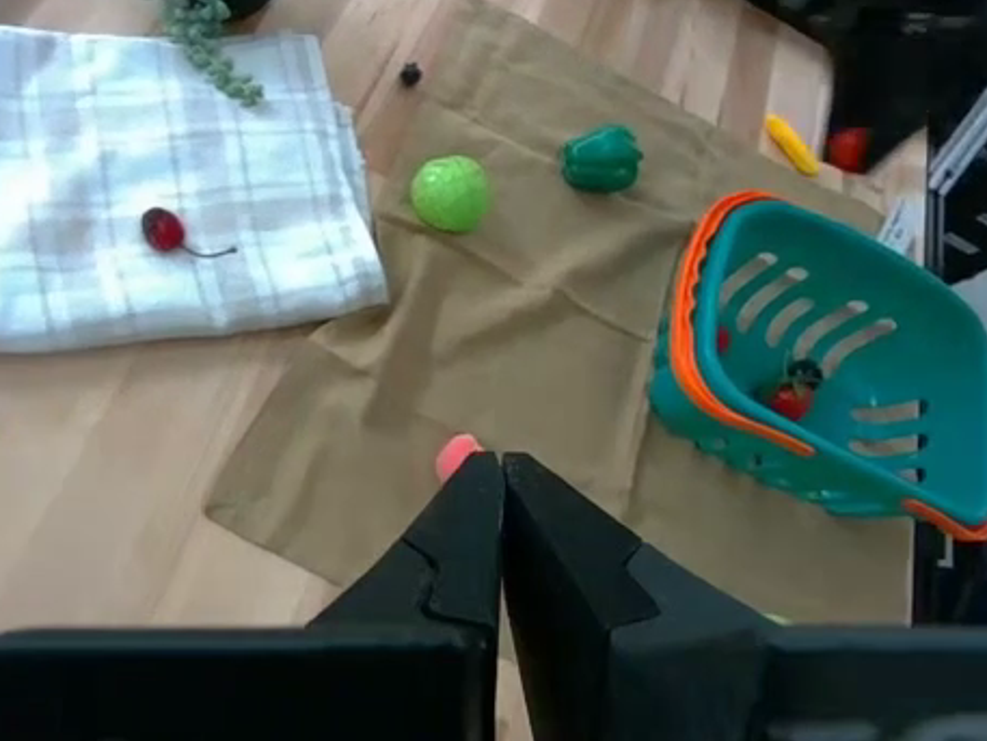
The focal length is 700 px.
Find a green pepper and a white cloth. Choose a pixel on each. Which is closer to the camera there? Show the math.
Green pepper: at (599, 156), depth ≈ 49.3 cm
White cloth: at (61, 132), depth ≈ 38.8 cm
Compare the depths: 38.8 < 49.3
Closer to the camera: white cloth
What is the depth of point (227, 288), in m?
0.39
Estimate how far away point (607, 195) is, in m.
0.53
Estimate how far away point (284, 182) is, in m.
0.42
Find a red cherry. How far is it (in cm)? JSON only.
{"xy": [163, 223], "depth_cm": 37.8}
